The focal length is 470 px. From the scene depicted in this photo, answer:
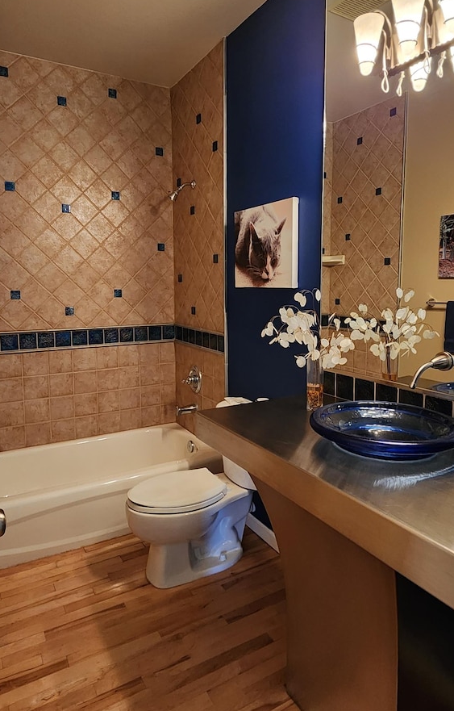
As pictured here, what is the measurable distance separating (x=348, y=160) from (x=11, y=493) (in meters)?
2.54

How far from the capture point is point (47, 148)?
110 inches

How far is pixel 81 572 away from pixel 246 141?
7.54ft

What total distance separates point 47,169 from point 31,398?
1.39 meters

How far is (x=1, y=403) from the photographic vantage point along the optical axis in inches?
113

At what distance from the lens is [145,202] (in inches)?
124

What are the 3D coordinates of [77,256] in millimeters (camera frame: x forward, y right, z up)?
(2965, -941, 625)

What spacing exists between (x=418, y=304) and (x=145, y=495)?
4.62ft

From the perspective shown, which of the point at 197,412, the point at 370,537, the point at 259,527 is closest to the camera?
the point at 370,537

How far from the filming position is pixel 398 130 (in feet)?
5.10

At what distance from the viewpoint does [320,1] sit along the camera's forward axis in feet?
6.07

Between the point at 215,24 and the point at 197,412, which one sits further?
the point at 215,24

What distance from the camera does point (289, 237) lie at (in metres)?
2.10

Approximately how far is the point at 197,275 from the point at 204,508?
1486 millimetres

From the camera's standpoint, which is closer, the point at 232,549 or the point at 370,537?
the point at 370,537

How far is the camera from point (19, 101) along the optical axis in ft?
8.87

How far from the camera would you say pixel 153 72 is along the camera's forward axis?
2883 mm

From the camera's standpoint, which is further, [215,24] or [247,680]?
[215,24]

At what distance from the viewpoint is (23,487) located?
2857 mm

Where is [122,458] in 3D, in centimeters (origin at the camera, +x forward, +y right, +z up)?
(316, -69, -68)

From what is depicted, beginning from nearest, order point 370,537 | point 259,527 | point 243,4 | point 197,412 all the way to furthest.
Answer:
point 370,537 → point 197,412 → point 243,4 → point 259,527

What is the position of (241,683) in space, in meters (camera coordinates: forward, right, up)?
(1.68, 0.05, -1.15)

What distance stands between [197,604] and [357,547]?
1.21 metres
